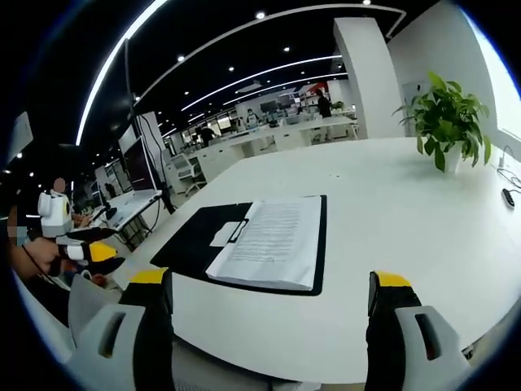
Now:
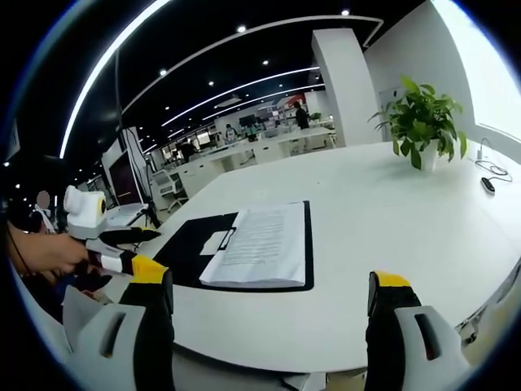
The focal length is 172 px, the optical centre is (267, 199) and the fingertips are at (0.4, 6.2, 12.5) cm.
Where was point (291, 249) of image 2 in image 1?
[303, 249]
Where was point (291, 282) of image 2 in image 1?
[299, 285]
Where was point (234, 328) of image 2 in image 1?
[236, 328]
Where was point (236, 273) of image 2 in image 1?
[244, 270]
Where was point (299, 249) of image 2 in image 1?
[311, 250]
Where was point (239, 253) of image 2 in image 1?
[249, 249]
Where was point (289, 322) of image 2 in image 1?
[292, 327]
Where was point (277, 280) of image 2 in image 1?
[284, 282]
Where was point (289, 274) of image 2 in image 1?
[297, 277]
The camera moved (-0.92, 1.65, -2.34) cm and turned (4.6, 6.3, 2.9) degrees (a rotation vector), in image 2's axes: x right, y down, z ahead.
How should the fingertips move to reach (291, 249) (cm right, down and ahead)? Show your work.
In image 1: (303, 249)
Lens distortion: small
With the camera's turn undone = (303, 249) rotated by (-4.6, -6.3, -2.9) degrees = (287, 262)
Shift in y = 262 - 249 = 13 px
Pixels from centre = 262 - 199 = 63 px
Depth = (focal length × move down - pixels from centre × move ahead) / shift = (172 × 1.65 - 63 × (-2.34)) / 13 = (283.8 - (-147.42)) / 13 = 431.22 / 13 = 33.2 cm
Right of the camera ≈ 4.9 cm
Down from the camera ≈ 10.1 cm
Offset = (right, down, depth) - fingertips = (4.9, 10.1, 33.2) - (0.4, 6.2, 12.5) = (4.5, 3.9, 20.7) cm
Is that point where the fingertips would close? no
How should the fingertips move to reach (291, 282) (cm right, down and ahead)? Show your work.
In image 1: (299, 285)
Lens distortion: too large to triangulate
Depth ≈ 26.4 cm
Right of the camera ≈ 4.1 cm
Down from the camera ≈ 14.0 cm
Offset = (right, down, depth) - fingertips = (4.1, 14.0, 26.4) - (0.4, 6.2, 12.5) = (3.7, 7.8, 13.9) cm
Is that point where the fingertips would close? no
